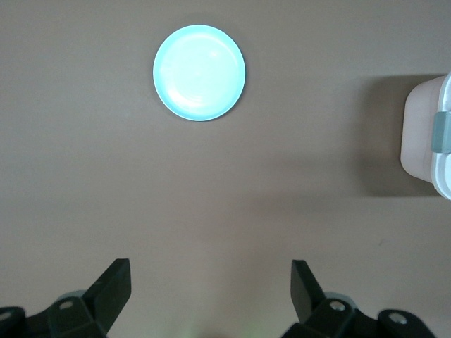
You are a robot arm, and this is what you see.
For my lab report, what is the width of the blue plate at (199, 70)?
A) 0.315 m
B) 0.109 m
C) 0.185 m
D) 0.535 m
C)
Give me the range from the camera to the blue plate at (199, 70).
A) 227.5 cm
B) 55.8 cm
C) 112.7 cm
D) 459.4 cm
B)
